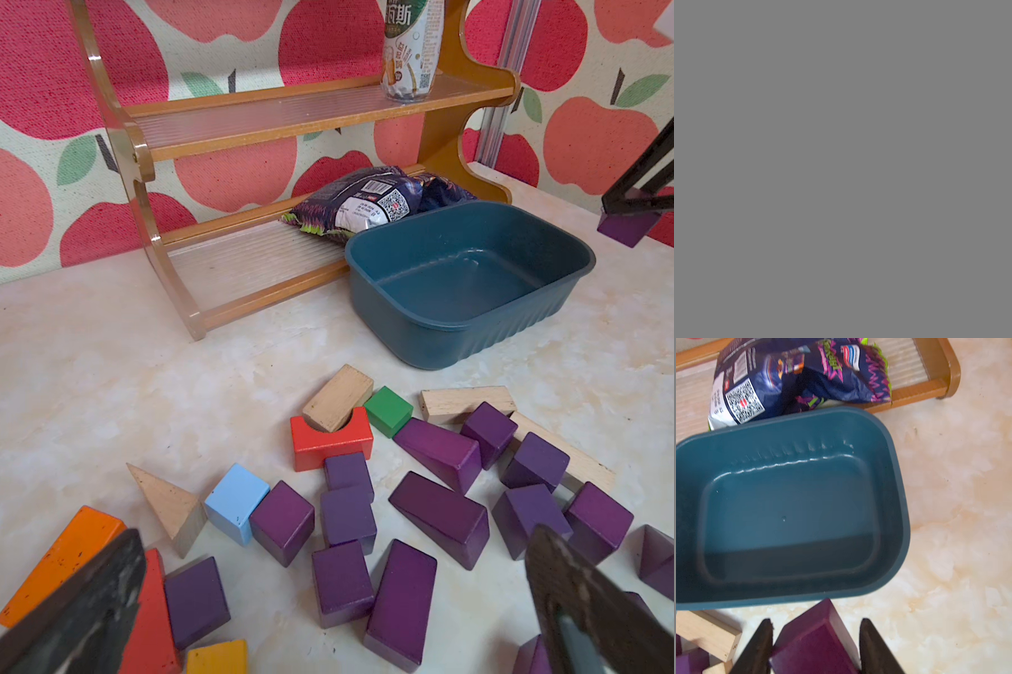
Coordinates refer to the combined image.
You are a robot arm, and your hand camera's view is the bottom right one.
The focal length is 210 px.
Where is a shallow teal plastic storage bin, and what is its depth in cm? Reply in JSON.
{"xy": [900, 512], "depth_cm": 17.1}
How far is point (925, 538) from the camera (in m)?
0.226
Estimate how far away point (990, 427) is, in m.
0.247
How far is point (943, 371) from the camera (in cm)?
24.1
